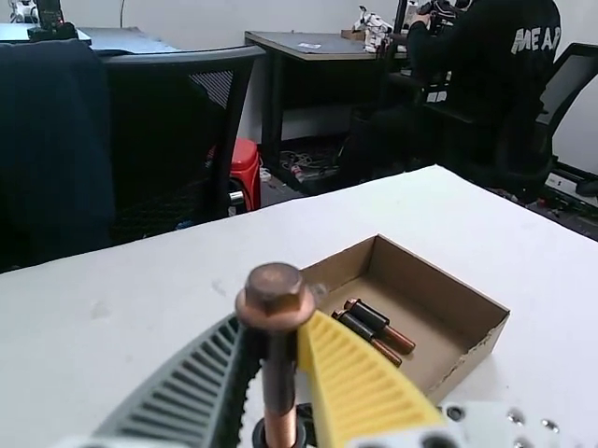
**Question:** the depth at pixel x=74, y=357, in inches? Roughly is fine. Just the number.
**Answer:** 17

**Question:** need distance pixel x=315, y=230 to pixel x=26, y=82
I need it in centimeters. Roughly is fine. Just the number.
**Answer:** 45

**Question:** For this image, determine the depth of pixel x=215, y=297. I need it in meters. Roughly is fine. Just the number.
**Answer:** 0.51

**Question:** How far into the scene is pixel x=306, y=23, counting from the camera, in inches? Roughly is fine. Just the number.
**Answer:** 107

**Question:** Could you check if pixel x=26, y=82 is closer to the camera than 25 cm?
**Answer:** Nope.

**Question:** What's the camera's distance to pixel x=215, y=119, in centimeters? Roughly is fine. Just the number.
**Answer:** 84

